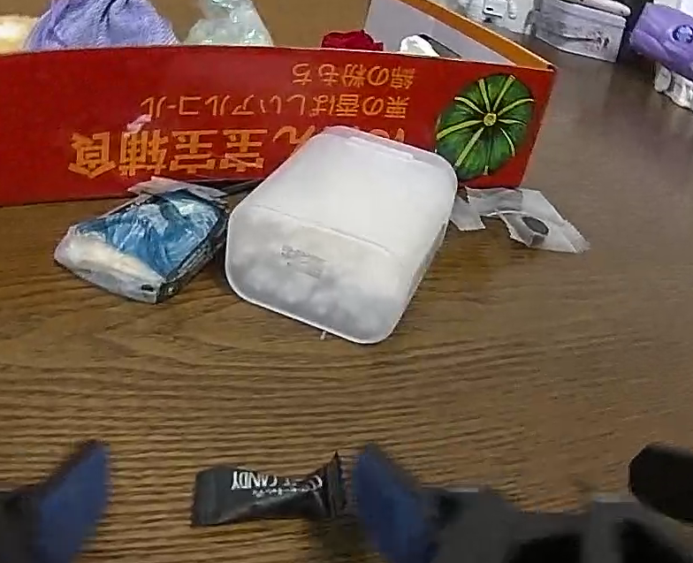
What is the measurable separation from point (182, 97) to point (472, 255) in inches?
5.59

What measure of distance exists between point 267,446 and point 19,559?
11.2cm

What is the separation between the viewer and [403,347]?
0.23 m

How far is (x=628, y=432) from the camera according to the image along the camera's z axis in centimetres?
21.3

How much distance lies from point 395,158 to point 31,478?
174 mm

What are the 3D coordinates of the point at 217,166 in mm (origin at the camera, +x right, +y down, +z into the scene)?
(-57, -51, 286)

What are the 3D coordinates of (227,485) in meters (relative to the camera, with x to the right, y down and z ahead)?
(-0.029, 0.052, 0.160)

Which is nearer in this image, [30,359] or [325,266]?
[30,359]

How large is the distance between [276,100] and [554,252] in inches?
5.87

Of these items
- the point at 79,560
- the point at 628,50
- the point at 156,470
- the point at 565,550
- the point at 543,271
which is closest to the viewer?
the point at 565,550

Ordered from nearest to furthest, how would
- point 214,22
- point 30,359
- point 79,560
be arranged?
point 79,560 < point 30,359 < point 214,22

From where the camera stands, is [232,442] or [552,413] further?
[552,413]

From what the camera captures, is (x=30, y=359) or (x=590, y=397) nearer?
(x=30, y=359)

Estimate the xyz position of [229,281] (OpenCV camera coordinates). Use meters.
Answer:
(-0.041, 0.000, 0.230)

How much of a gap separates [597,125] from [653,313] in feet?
0.94

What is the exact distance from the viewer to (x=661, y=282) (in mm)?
311

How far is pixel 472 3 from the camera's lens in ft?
2.47

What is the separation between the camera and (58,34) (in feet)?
0.94

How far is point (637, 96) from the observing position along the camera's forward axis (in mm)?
659

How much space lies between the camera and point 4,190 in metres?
0.25

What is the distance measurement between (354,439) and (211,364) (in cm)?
5.1

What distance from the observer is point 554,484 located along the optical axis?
188 mm

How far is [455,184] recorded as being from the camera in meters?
0.26
